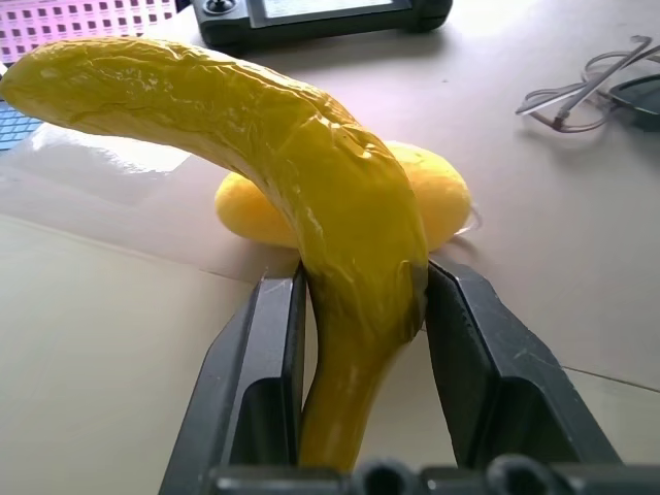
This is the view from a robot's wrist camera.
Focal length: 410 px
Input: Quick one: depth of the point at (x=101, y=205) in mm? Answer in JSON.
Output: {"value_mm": 222}
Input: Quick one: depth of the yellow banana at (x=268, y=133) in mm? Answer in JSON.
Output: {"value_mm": 87}
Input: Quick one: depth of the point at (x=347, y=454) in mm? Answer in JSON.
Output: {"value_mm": 85}
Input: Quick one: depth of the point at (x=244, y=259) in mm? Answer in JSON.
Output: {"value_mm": 190}
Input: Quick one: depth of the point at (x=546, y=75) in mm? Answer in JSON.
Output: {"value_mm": 259}
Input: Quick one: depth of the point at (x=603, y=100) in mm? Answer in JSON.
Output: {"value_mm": 235}
